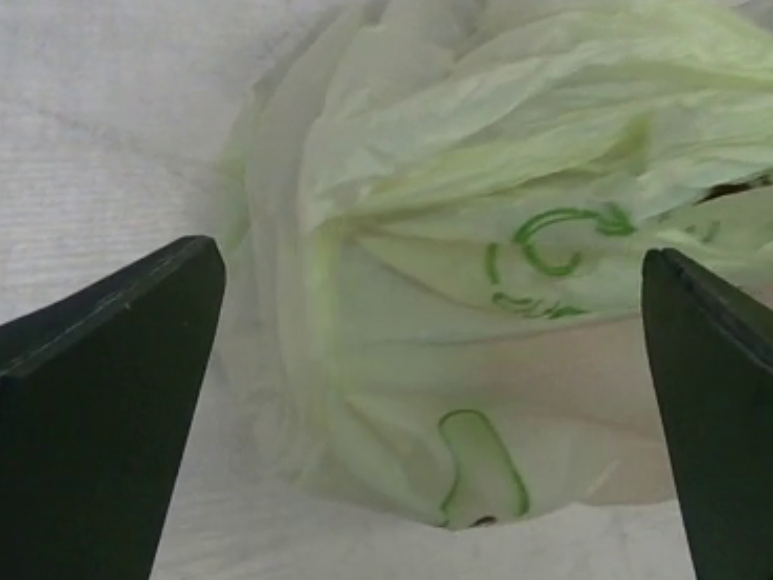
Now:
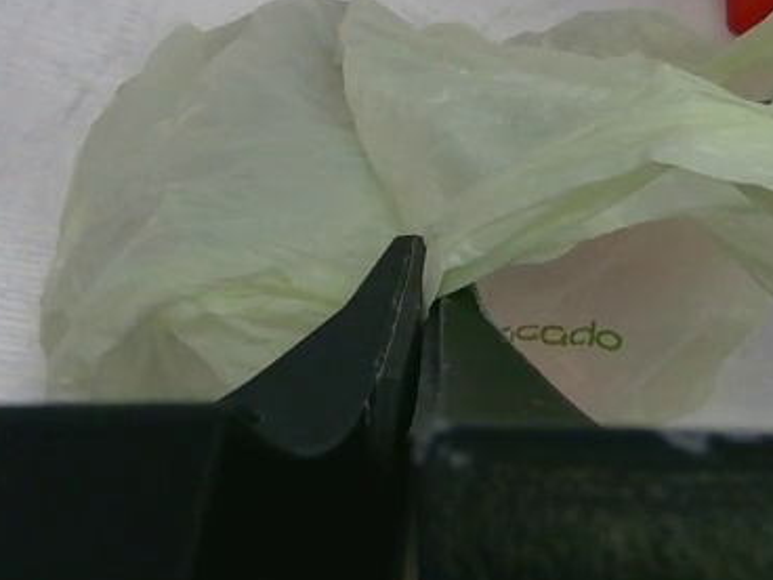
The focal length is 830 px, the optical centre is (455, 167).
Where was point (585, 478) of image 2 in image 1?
on the gripper
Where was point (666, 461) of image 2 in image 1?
on the gripper
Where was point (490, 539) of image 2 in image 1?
on the gripper
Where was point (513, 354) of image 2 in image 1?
on the gripper
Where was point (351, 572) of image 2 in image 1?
on the gripper
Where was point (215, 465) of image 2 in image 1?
on the gripper
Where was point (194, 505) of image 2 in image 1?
on the gripper
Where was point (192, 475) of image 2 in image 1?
on the gripper
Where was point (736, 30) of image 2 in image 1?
out of view
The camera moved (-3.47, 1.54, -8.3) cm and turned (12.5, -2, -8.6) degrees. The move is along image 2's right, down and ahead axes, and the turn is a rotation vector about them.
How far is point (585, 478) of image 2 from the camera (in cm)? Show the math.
In image 1: it moves with the camera, so can't triangulate
Depth by eye ≈ 3.1 cm
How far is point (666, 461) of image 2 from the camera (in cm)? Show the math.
In image 1: it moves with the camera, so can't triangulate
Depth by eye ≈ 3.2 cm
